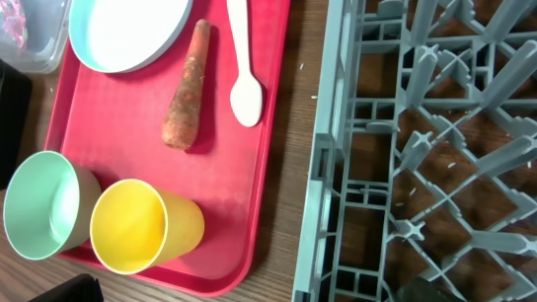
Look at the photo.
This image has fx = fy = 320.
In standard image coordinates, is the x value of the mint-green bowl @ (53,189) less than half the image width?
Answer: yes
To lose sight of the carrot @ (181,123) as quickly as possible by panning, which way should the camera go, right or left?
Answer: right
